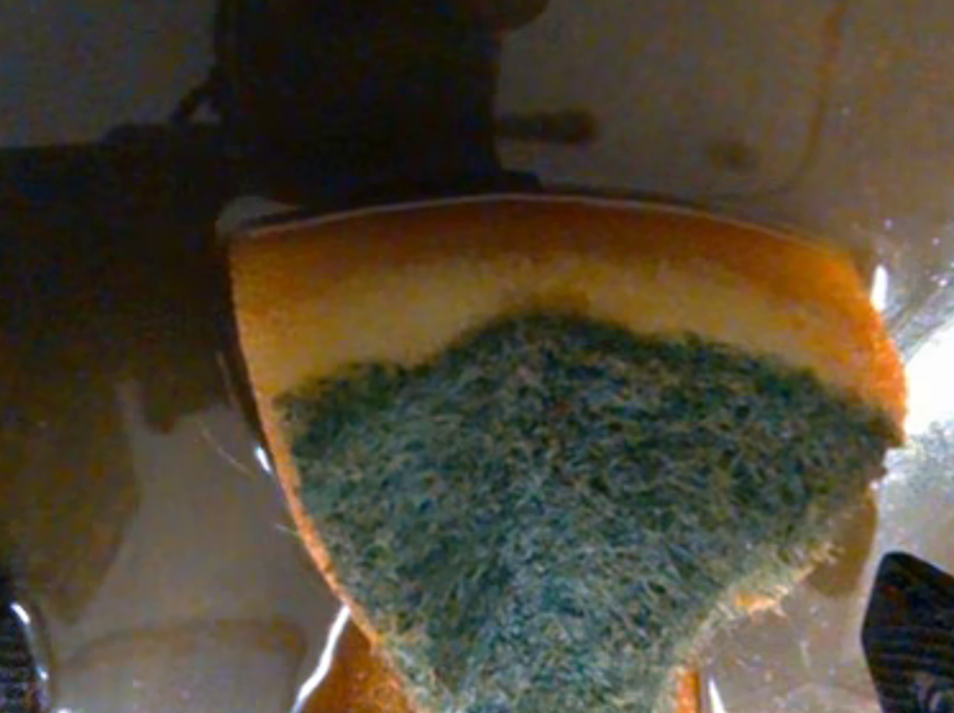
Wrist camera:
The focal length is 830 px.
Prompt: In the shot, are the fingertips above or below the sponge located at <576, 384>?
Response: Below.

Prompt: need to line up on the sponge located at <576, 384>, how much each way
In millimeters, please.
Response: 11 millimeters right, 34 millimeters up.

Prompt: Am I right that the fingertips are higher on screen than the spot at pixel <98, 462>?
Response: No.

